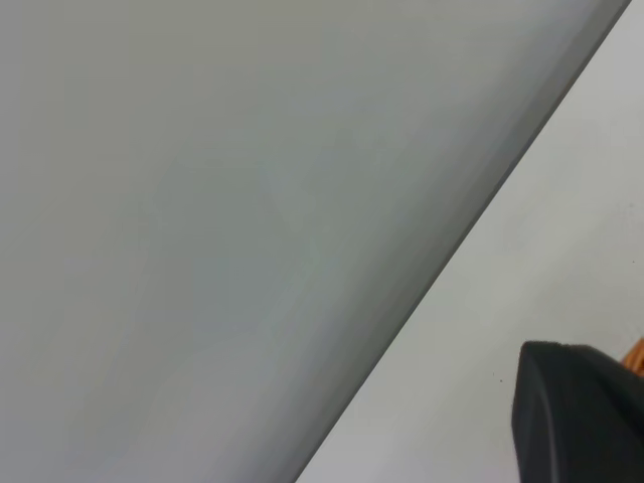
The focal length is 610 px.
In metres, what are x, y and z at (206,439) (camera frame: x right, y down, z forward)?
(-0.127, 0.198, 0.644)

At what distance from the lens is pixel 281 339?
658 mm

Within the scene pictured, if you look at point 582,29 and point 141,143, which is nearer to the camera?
point 141,143

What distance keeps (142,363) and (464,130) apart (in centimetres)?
43.1

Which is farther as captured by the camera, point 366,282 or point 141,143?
point 366,282

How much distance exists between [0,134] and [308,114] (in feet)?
0.83

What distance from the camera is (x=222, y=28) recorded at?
1.625 ft

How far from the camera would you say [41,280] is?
48.0cm

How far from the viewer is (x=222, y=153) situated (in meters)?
0.53

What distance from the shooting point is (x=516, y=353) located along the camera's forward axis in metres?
0.62

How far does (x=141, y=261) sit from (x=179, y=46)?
0.18 meters

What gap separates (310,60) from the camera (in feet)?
1.81

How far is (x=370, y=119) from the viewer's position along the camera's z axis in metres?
0.62

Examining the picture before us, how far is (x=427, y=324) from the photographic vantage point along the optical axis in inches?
27.11

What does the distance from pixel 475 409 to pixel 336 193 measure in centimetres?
25.7

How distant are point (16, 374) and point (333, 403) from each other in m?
0.36

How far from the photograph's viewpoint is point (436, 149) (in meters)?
0.70

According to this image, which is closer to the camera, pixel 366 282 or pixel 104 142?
pixel 104 142

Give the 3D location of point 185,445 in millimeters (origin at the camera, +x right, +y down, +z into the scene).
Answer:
(-145, 200, 629)

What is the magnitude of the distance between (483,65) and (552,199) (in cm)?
16.7

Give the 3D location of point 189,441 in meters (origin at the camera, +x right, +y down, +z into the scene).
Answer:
(-0.141, 0.196, 0.630)
